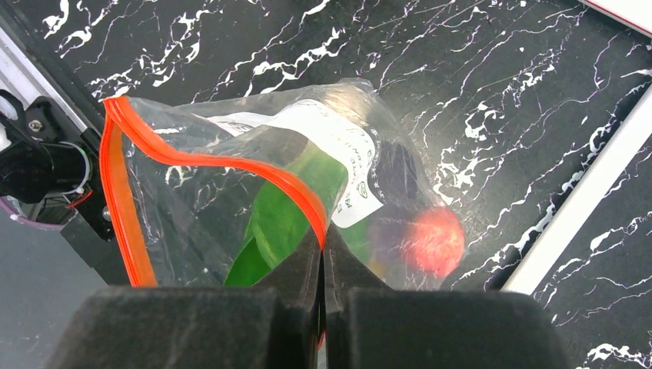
From the look of it, the spot at pixel [453, 247] is 37.8 centimeters from the camera.
The spot at pixel [16, 315] has a depth from the camera of 45.5 centimeters.
Along the camera's viewing axis, the spot at pixel [558, 206] is 36.7 centimeters out.
